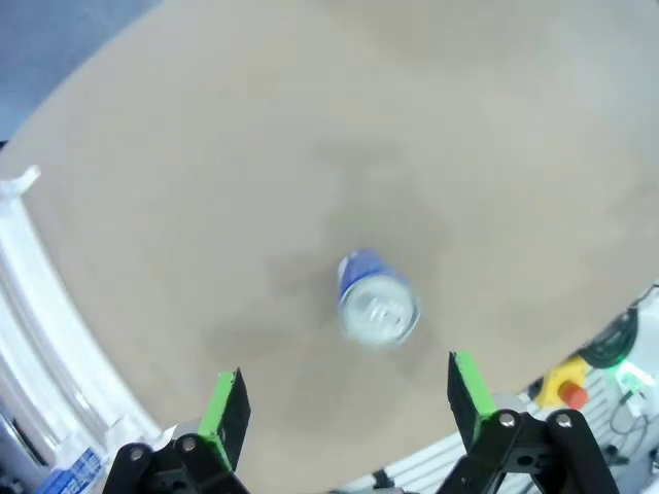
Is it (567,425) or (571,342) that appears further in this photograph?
(571,342)

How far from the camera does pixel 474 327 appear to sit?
1.245 feet

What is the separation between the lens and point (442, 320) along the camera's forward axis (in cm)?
37.7

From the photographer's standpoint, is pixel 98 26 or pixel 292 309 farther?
pixel 98 26

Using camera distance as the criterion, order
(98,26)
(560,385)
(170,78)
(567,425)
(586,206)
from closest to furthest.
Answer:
(567,425) < (170,78) < (586,206) < (560,385) < (98,26)

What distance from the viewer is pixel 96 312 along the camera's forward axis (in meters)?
0.365

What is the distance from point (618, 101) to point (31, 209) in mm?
741

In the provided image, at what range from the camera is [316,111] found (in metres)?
0.339

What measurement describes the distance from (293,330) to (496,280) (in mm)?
220

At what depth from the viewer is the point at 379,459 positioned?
0.403 metres

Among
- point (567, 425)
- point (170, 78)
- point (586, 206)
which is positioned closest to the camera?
point (567, 425)

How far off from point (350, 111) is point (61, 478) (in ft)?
1.751

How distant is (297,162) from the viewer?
1.137 feet

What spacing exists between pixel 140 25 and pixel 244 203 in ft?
0.821

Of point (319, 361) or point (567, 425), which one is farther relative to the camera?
point (319, 361)

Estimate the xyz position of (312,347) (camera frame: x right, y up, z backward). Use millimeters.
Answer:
(-26, -84, -378)

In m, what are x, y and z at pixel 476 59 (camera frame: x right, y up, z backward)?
(0.146, 0.218, -0.332)

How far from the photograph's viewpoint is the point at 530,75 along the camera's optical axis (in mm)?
335

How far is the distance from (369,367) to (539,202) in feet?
0.843

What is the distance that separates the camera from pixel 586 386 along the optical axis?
0.547 m

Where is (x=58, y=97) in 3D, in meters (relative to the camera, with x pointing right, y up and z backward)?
(-0.335, 0.203, -0.323)

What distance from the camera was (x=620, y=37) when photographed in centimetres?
32.4

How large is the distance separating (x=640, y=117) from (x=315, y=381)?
0.530 m
